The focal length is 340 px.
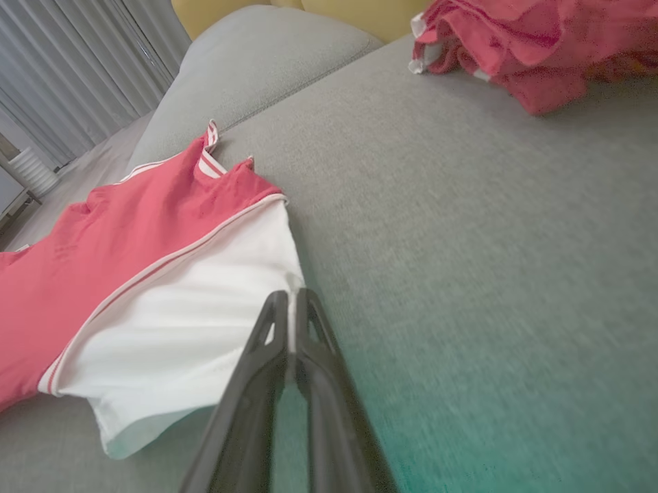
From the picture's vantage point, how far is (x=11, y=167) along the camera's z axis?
2.353m

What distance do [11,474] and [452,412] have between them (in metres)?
0.227

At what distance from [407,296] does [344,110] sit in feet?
0.640

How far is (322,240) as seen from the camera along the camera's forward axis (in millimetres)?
184

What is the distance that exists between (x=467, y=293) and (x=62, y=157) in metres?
4.336

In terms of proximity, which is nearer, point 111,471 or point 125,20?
point 111,471

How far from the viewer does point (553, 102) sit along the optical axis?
18.2 centimetres

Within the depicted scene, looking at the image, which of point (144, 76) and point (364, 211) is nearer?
point (364, 211)

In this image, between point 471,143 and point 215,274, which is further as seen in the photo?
point 471,143

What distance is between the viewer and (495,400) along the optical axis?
4.43 inches

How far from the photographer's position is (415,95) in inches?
10.23

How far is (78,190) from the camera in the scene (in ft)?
7.355

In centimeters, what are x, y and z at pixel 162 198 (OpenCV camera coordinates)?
(-13.1, -3.8, 25.6)

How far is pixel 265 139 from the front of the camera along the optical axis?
12.20 inches

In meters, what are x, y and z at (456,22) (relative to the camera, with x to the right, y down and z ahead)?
(0.068, -0.122, 0.200)

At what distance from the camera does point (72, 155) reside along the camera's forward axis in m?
3.298

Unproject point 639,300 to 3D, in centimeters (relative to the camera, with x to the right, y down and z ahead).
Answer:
(10.2, 1.8, 11.8)

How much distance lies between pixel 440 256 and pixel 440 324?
33 mm

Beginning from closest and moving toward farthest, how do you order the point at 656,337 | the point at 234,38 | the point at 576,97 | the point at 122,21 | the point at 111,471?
the point at 656,337 < the point at 111,471 < the point at 576,97 < the point at 234,38 < the point at 122,21

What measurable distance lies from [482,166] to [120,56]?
12.437ft

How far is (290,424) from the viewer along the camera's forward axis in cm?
12.5

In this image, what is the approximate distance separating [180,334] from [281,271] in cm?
5.5

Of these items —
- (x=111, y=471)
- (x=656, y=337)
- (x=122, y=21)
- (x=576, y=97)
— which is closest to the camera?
(x=656, y=337)
